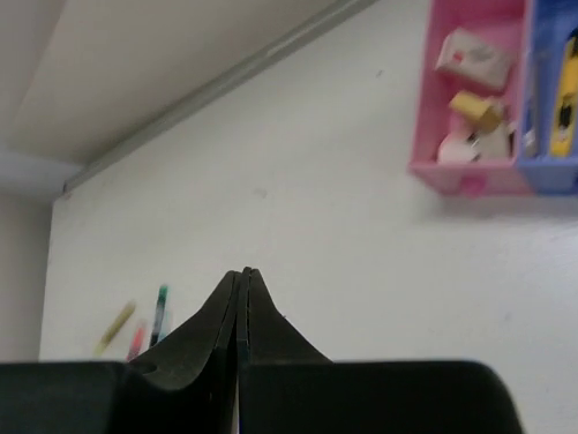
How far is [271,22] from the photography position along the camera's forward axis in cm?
56.8

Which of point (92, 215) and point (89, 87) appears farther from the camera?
point (92, 215)

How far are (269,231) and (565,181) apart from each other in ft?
0.936

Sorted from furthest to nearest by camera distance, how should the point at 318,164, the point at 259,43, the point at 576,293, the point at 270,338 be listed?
1. the point at 259,43
2. the point at 318,164
3. the point at 576,293
4. the point at 270,338

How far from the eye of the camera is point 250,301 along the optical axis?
0.111 metres

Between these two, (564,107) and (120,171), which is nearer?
(564,107)

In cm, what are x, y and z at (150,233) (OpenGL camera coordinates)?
(-19.7, -2.4, -63.7)

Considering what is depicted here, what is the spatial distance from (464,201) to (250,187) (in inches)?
9.67

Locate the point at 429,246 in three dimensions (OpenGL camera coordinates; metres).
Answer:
(0.120, -0.025, -0.397)

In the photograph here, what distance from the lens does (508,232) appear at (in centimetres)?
36.3

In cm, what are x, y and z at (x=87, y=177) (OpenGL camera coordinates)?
(-35.9, 7.1, -78.8)

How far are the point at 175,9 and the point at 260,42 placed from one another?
0.384ft

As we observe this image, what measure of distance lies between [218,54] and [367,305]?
0.393 m

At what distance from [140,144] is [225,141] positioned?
0.196 meters

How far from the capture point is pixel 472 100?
1.122ft

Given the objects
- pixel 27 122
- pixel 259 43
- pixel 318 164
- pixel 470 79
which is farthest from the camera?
pixel 27 122

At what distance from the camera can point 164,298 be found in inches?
22.92

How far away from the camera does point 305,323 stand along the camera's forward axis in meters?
0.450

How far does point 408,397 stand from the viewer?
3.2cm

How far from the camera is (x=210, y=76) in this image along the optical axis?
650 millimetres

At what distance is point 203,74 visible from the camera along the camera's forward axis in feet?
2.119

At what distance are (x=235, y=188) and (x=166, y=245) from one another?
0.443 ft

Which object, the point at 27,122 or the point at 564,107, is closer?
the point at 564,107
